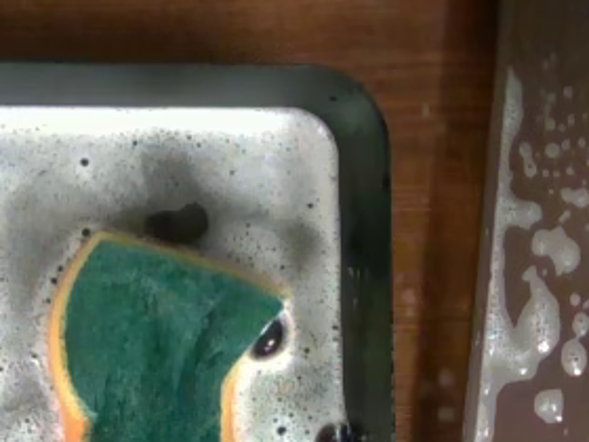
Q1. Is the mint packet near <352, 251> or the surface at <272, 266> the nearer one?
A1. Not in view

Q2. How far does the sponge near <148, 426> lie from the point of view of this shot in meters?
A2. Roughly 0.204 metres

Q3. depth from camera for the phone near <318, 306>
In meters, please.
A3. Not found

